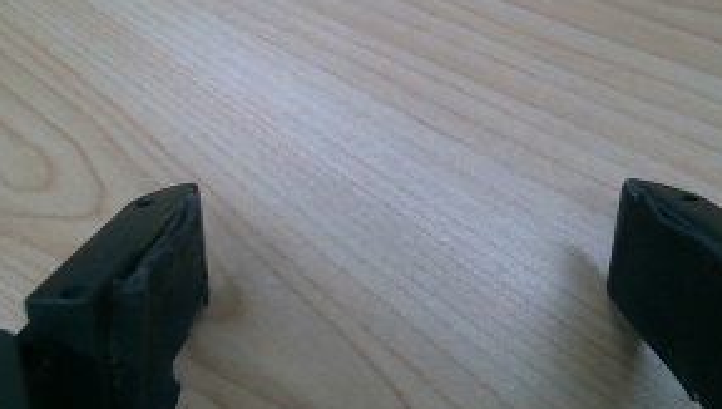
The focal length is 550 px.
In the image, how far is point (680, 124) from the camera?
11.8cm

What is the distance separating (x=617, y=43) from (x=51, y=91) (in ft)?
0.44

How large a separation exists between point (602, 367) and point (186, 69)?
10.8 cm

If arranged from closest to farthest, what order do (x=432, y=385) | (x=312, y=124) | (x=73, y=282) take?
(x=73, y=282)
(x=432, y=385)
(x=312, y=124)

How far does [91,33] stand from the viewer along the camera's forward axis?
0.13 meters

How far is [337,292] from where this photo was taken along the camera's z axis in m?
0.10

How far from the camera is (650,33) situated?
13.0cm

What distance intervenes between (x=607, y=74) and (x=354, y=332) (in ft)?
0.27

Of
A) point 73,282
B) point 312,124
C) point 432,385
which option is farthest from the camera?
point 312,124

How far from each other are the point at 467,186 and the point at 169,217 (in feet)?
0.20

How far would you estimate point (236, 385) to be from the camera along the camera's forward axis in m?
0.10

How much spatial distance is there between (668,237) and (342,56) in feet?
0.27

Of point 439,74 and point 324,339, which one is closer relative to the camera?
point 324,339

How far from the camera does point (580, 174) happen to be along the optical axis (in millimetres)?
113

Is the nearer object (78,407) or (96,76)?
(78,407)

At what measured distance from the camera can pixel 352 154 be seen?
116mm

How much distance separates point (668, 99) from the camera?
0.399 feet

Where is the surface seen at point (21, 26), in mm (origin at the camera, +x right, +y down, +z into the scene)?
(-86, -45, 134)

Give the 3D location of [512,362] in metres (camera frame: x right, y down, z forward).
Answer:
(0.027, 0.028, 0.098)

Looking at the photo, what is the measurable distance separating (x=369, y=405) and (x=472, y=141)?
57 mm

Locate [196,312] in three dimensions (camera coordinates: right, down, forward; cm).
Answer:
(-3.1, 2.0, 10.3)

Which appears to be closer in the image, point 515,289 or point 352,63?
point 515,289

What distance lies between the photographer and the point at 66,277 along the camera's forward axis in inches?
2.50
